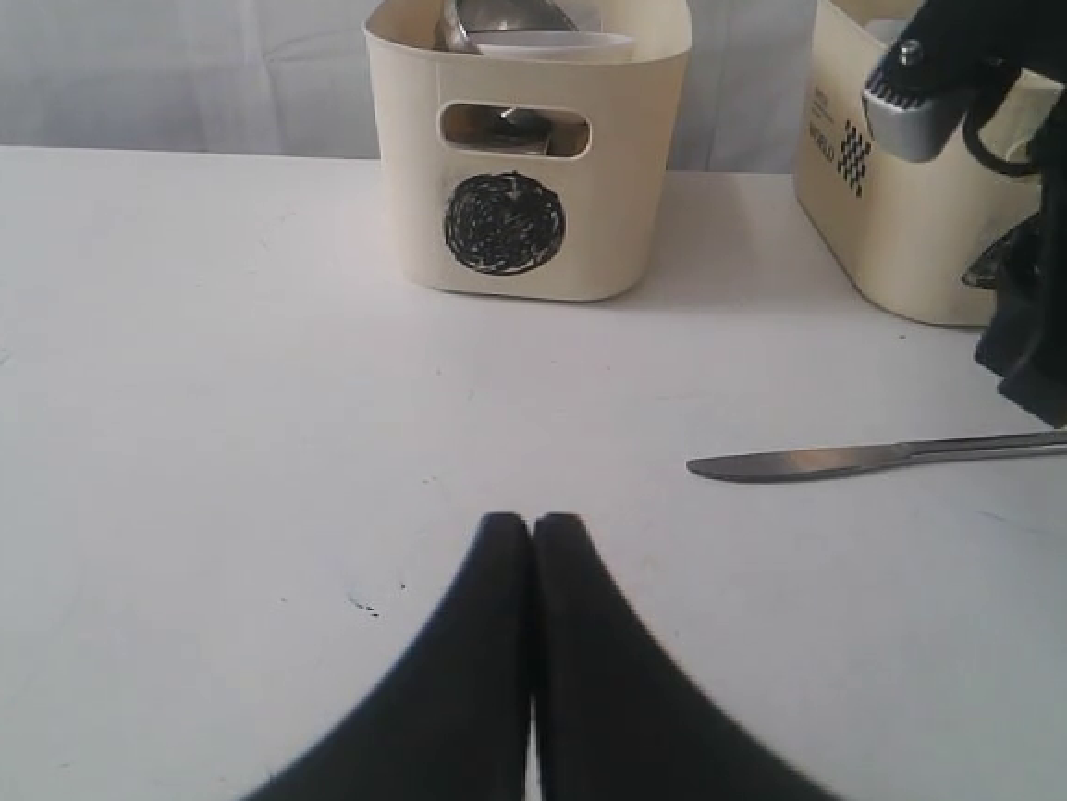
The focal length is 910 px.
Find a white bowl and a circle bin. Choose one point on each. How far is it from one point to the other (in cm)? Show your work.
White bowl: pixel (515, 39), depth ≈ 63.4 cm
Circle bin: pixel (511, 221), depth ≈ 57.9 cm
Gap across the image ≈ 13.2 cm
Depth gap = 63.4 − 57.9 = 5.5 cm
Distance = √(gap across the image² + depth gap²) = √(13.2² + 5.5²) = 14.3 cm
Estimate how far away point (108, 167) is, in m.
0.786
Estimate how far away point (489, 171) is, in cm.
57.2
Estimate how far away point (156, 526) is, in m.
0.408
